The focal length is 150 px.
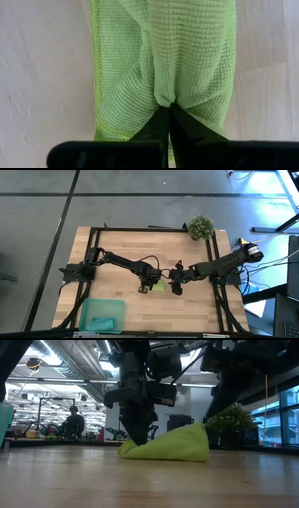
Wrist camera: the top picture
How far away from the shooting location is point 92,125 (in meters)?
0.116

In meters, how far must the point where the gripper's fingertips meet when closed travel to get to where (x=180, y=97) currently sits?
0.015

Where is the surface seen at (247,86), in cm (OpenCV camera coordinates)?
(7.5, 0.0, 11.7)

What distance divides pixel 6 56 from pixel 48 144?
71mm

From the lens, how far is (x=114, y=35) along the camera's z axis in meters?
0.107

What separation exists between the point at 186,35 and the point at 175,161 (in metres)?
0.074

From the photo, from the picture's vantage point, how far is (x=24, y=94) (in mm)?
110

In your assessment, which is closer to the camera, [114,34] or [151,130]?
[151,130]

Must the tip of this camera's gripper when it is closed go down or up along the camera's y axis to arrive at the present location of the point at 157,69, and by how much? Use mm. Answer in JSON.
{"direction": "up", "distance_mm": 30}

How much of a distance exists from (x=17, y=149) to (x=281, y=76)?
0.214 m

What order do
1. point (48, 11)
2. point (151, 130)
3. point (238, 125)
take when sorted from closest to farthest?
1. point (151, 130)
2. point (48, 11)
3. point (238, 125)

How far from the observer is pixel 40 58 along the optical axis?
4.19 inches

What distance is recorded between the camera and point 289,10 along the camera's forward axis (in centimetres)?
10.9

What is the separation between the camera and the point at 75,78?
110 mm

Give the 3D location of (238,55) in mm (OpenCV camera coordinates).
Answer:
(66, -22, 113)

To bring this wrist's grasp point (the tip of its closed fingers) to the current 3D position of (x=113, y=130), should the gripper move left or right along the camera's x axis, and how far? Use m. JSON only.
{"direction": "left", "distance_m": 0.038}

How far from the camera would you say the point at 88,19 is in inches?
4.07

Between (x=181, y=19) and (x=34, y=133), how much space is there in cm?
13.6

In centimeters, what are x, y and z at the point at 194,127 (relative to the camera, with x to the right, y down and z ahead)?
(2.1, 2.0, 7.1)

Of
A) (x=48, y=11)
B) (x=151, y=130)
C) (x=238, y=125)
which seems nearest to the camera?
(x=151, y=130)

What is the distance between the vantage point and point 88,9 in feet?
0.336

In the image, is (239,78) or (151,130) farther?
(239,78)

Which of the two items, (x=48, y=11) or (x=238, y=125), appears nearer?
(x=48, y=11)

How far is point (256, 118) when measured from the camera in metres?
0.122

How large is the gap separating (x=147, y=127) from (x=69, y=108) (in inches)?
2.91

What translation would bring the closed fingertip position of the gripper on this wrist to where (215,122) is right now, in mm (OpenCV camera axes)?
(37, 8, 0)
